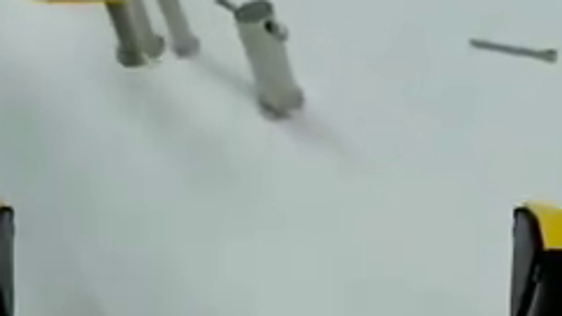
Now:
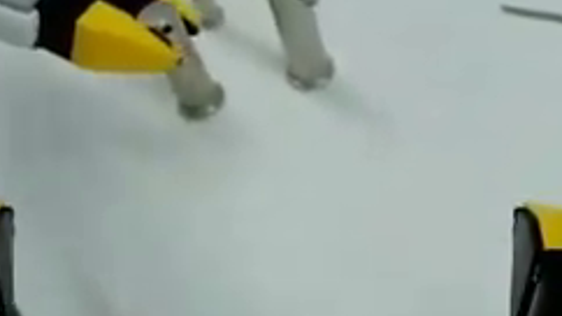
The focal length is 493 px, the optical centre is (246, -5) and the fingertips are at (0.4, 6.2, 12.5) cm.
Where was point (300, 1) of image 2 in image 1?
[271, 35]
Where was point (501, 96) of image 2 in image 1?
[469, 126]
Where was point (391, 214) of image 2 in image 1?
[360, 239]
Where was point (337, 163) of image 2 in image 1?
[308, 190]
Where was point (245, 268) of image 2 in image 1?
[220, 287]
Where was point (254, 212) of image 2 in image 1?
[228, 234]
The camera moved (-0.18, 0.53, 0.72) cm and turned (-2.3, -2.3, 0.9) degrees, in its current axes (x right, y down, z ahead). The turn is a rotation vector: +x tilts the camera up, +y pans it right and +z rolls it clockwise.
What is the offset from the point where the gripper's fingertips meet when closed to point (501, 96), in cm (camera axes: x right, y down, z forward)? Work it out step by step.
Same point in image 1: (469, 126)
Lens distortion: too large to triangulate
Estimated depth ≈ 20.4 cm
Right of the camera ≈ 11.8 cm
Down from the camera ≈ 4.7 cm
From the fingertips = (right, down, depth) − fingertips = (11.8, 4.7, 20.4) − (0.4, 6.2, 12.5) = (11.4, -1.5, 7.9) cm
Would the fingertips close on that exact spot? no
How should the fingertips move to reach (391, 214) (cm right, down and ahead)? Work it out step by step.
Same point in image 1: (360, 239)
Lens distortion: too large to triangulate
Estimated depth ≈ 17.8 cm
Right of the camera ≈ 5.8 cm
Down from the camera ≈ 8.8 cm
From the fingertips = (right, down, depth) − fingertips = (5.8, 8.8, 17.8) − (0.4, 6.2, 12.5) = (5.4, 2.6, 5.3) cm
Would the fingertips close on that exact spot? no
